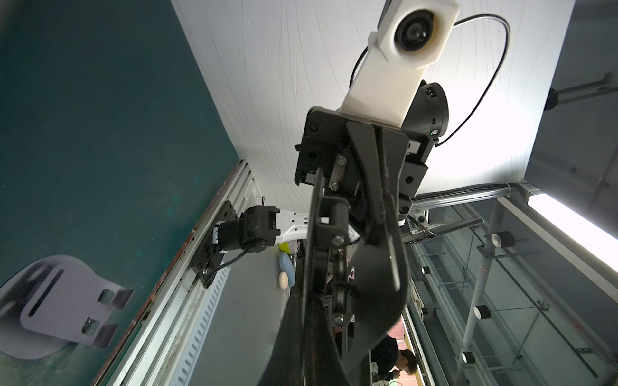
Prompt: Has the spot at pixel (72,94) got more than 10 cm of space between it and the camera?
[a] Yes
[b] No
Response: [a]

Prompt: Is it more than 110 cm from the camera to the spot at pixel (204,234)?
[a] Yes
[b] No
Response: [b]

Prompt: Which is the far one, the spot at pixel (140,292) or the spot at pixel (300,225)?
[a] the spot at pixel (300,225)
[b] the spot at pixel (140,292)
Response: [a]

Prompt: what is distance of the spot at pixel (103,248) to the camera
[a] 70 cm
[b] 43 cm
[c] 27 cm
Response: [c]

